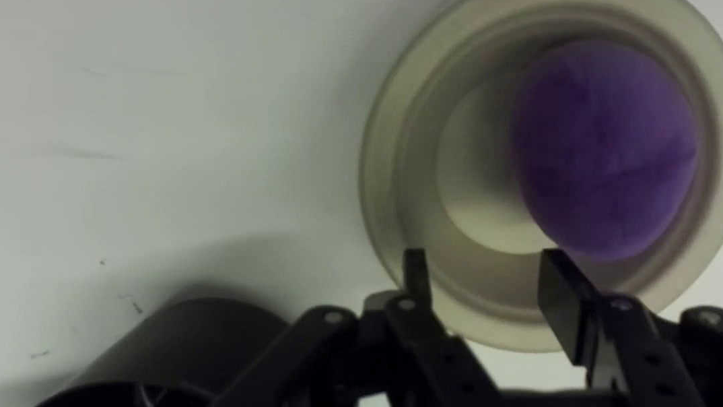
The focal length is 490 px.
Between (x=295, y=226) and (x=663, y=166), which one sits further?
(x=295, y=226)

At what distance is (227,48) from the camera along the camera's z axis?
222 millimetres

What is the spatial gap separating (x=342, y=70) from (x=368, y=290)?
107 millimetres

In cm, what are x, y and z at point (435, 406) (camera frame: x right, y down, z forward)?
(1.3, 3.5, 8.4)

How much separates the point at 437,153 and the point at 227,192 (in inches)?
3.94

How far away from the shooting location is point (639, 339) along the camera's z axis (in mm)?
100

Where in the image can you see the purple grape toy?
[604,151]

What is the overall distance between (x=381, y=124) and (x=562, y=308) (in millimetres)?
86

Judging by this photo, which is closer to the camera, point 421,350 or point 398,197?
point 421,350

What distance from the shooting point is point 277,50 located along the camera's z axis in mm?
222

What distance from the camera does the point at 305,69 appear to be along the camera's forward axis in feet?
0.733

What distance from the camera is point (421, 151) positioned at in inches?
8.05

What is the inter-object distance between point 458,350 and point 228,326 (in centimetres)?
14.2

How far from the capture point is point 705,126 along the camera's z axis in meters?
0.168

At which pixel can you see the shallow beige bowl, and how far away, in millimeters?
(386, 178), 180 millimeters

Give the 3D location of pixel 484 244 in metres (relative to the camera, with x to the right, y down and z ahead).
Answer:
(0.059, 0.020, 0.233)

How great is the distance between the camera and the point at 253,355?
0.198 metres

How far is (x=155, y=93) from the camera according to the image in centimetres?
22.8

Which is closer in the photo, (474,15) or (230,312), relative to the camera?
(474,15)
